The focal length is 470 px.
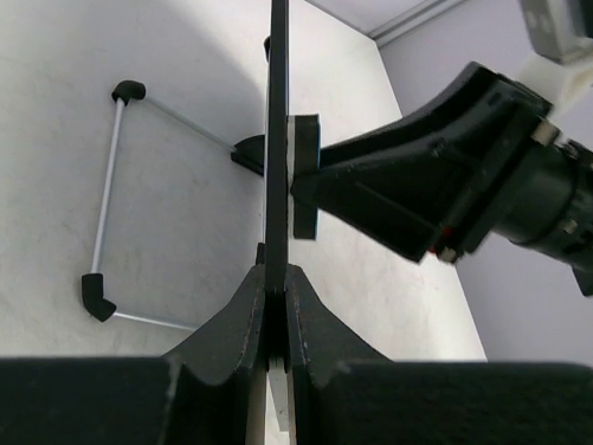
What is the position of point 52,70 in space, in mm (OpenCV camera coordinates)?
(-145, -90, 270)

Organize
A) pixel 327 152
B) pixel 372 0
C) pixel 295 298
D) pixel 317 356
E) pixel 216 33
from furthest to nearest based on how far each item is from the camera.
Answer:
pixel 372 0, pixel 216 33, pixel 327 152, pixel 295 298, pixel 317 356

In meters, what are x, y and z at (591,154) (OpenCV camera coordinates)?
(0.161, -0.037, 0.255)

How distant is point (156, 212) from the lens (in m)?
0.299

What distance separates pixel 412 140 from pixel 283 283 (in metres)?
0.177

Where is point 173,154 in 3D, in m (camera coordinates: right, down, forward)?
(-0.088, -0.048, 0.329)

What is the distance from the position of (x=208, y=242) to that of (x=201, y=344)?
0.249 metres

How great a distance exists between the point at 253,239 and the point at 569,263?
21.7 centimetres

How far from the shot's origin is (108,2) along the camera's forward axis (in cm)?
32.6

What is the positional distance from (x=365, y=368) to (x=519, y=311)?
86.1 cm

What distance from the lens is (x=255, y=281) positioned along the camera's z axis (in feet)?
0.413

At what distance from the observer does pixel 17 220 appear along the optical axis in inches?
8.84

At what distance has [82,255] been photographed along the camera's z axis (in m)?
0.247

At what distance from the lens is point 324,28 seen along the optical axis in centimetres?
65.9

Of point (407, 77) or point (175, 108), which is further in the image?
point (407, 77)

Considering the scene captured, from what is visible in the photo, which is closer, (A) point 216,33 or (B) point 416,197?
(B) point 416,197

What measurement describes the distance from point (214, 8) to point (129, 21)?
124 millimetres

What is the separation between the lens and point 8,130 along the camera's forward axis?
0.236 meters

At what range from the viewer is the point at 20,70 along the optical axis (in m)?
0.253

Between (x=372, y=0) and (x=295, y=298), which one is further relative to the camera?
(x=372, y=0)

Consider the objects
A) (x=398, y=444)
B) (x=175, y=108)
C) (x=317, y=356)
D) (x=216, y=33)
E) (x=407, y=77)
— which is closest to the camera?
(x=398, y=444)

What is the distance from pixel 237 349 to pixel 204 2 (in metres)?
0.420

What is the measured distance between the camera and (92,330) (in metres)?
0.238
